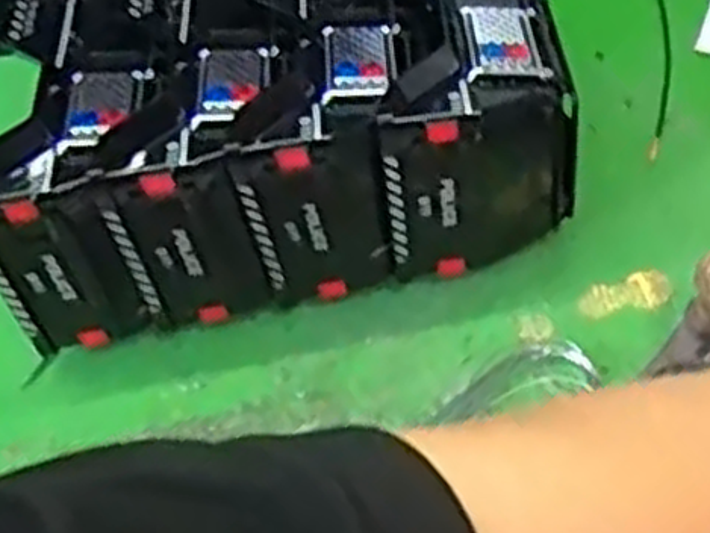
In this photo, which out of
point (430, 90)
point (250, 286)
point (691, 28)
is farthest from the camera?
point (691, 28)

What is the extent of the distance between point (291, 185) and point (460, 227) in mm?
86

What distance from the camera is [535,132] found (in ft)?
1.631

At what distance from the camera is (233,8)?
0.543 metres

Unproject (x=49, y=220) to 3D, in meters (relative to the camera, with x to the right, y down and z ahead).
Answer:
(-0.127, -0.020, 0.497)

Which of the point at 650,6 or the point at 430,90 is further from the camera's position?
the point at 650,6

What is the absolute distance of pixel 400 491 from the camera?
0.177 m

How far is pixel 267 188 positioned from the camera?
490 mm

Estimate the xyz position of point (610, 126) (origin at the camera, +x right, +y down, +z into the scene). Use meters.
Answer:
(0.142, -0.078, 0.608)

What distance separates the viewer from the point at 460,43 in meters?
0.494

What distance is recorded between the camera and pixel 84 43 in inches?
21.12

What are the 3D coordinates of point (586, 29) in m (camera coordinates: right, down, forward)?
(0.142, -0.146, 0.672)

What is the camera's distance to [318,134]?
48.2 centimetres

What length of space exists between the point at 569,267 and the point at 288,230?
0.146m

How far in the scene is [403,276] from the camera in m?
0.545

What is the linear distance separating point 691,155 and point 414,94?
7.48 inches

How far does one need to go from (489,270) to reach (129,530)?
40.5 cm

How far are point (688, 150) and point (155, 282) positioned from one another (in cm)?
28.4

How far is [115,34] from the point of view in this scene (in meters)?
0.535

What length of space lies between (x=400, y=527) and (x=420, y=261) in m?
0.366

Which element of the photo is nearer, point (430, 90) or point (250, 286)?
point (430, 90)

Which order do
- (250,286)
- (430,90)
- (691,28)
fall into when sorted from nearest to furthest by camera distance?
1. (430,90)
2. (250,286)
3. (691,28)
